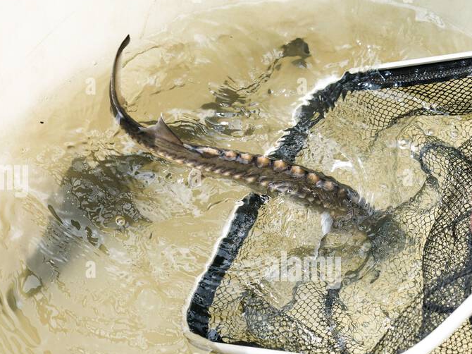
Estimate how far from the lens the submerged fish located at (241, 163) is.
832 millimeters
What's the z-distance of the fishing net located at (382, 256) from the camera?
867 millimeters
What's the length of the vector from the fishing net located at (382, 256) to the submerged fish located at (241, 163)?
141 millimeters
